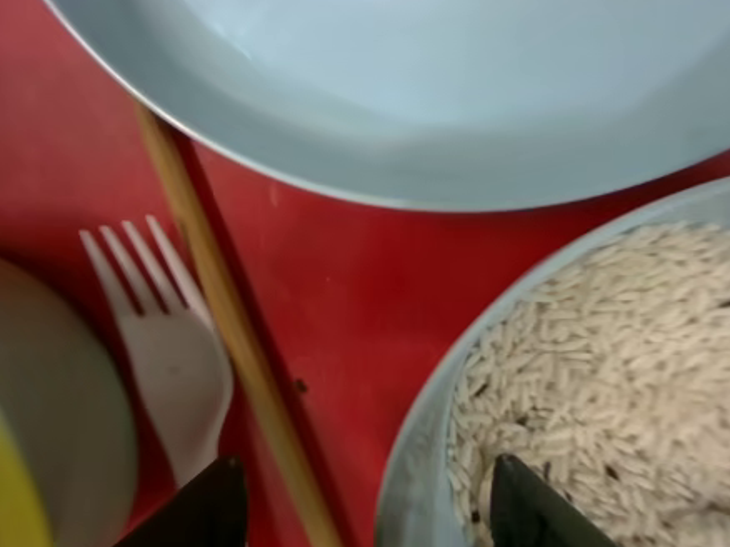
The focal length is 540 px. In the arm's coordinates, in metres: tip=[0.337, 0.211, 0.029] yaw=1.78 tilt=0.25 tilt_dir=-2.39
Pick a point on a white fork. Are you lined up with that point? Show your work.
White fork: at (182, 372)
Where the gripper would land: (388, 392)
Gap right in the picture ≈ -0.052 m
Gap up in the picture ≈ 0.003 m
Picture right, in the arm's axes = (cos(yaw), sin(yaw)) = (cos(1.78), sin(1.78)) = (-0.208, 0.978)
Picture up, in the arm's axes = (-sin(yaw), cos(yaw)) = (-0.978, -0.208)
Move = gap right · picture right + gap up · picture up = -0.052 · (-0.208, 0.978) + 0.003 · (-0.978, -0.208) = (0.008, -0.051) m
Target = tip + move = (0.337, 0.211) + (0.008, -0.051) = (0.345, 0.160) m
Length of the move = √(0.008² + (-0.051)²) = 0.052 m
Lined up (within 0.02 m)? 0.052 ≥ 0.02, so no
